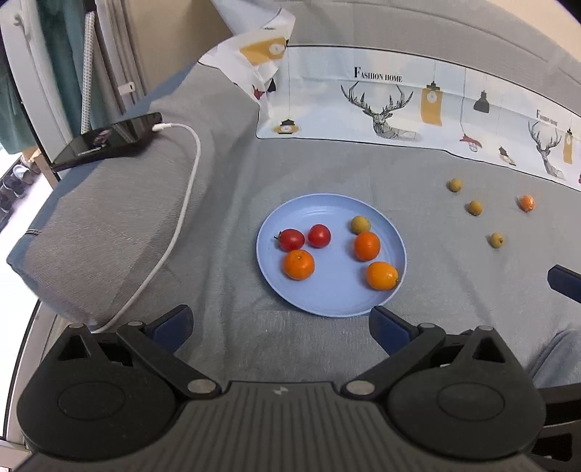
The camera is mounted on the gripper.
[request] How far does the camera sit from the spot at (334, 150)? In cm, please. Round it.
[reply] 52 cm.
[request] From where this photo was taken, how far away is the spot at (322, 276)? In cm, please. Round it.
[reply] 34 cm, roughly.
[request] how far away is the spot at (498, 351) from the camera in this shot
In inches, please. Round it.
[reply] I'd say 3 in.
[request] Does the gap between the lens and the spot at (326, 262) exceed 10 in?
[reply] yes
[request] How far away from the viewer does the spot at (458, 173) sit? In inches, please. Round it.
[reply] Its depth is about 19 in.
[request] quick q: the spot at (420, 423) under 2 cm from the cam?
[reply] no
